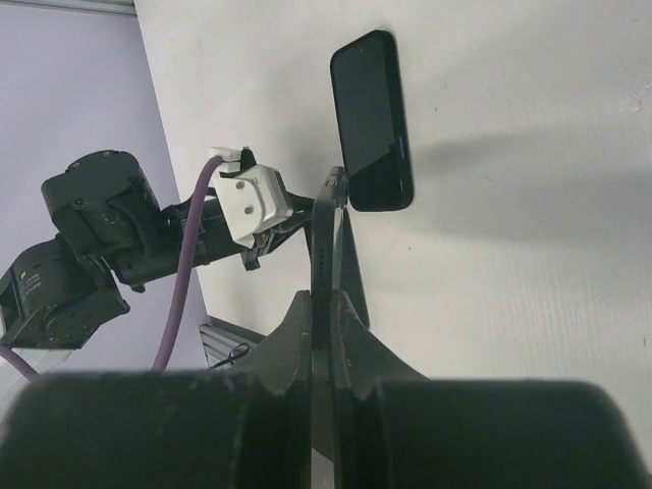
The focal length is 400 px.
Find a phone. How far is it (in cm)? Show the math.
Location: (365, 78)
Endpoints: (360, 37), (381, 210)
Size in the image = √((381 - 360)² + (210 - 37)²) = 174 px
Real size ≈ 14.9 cm
Depth = focal length · real size / size in the image = 400 · 14.9 / 174 = 34.3 cm
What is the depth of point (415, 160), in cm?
33.5
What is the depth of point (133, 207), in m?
0.29
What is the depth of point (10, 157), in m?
0.74
